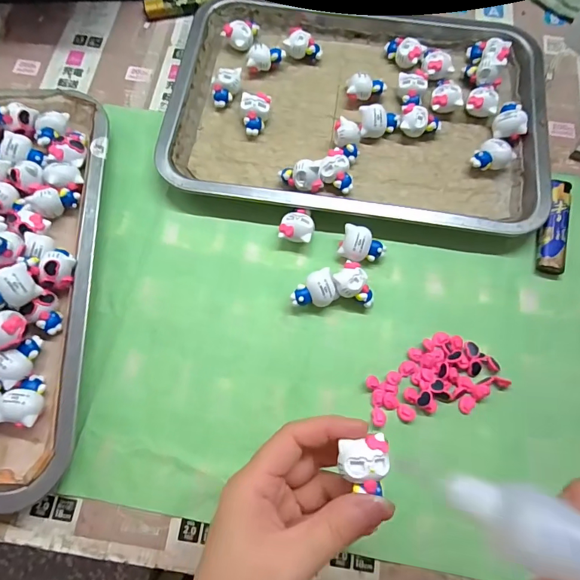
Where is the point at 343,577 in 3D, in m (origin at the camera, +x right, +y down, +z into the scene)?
(0.033, 0.176, 0.246)

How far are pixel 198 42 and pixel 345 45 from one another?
0.439 ft

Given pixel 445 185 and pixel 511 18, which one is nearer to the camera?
pixel 445 185

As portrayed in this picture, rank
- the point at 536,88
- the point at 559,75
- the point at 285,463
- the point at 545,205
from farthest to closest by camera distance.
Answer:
1. the point at 559,75
2. the point at 536,88
3. the point at 545,205
4. the point at 285,463

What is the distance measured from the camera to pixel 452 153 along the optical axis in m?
0.342

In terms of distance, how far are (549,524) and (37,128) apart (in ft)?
1.316

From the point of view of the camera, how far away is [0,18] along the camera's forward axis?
38.3 centimetres

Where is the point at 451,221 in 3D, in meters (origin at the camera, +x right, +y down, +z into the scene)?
(0.125, -0.053, 0.312)

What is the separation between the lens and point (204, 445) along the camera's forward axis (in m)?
0.268

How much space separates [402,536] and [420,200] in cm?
24.4

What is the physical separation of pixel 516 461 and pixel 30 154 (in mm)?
421

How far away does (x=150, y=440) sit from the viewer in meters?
0.270

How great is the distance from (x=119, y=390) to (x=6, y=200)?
6.55 inches

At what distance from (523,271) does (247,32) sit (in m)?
0.313

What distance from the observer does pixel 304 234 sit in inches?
11.86

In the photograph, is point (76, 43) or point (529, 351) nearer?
point (529, 351)

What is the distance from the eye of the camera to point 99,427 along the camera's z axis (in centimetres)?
27.3

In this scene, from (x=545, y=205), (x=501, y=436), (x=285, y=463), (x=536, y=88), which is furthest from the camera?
(x=536, y=88)

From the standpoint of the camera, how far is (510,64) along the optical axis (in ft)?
1.209

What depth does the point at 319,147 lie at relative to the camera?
34.5 centimetres

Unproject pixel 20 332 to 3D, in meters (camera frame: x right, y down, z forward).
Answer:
(-0.176, 0.027, 0.262)

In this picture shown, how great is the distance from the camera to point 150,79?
367 mm

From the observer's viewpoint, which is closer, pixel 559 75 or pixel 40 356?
pixel 40 356
